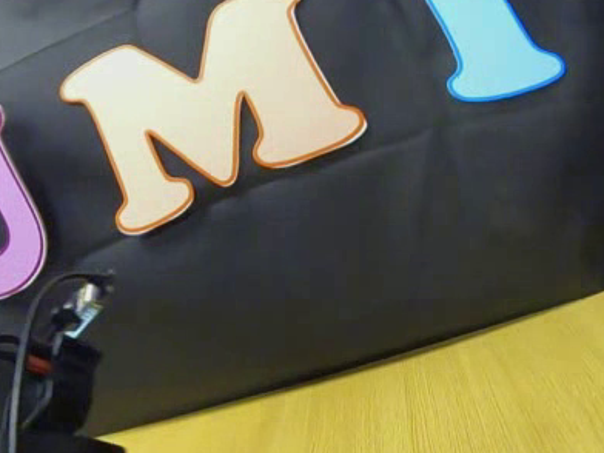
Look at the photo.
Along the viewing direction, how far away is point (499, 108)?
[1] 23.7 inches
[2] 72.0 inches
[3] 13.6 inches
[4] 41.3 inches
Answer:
1
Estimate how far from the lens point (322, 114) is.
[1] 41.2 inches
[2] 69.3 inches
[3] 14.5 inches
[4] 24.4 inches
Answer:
4
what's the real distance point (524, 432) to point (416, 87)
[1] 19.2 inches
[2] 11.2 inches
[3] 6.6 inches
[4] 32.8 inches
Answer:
1
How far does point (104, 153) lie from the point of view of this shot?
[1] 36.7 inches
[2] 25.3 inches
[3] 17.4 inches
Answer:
2
